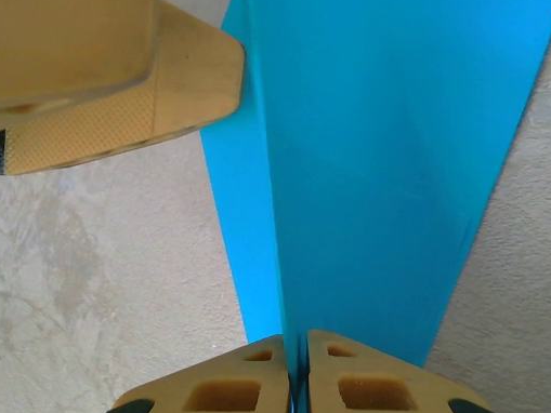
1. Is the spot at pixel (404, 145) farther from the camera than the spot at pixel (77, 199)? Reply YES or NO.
NO.
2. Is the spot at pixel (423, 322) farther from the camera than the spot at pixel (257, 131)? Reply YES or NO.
NO.
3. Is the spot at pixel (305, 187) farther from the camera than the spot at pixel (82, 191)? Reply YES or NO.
NO.
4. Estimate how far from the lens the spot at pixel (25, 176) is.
Roughly 9.4 in.
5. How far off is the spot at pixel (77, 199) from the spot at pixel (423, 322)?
Roughly 6.5 in.
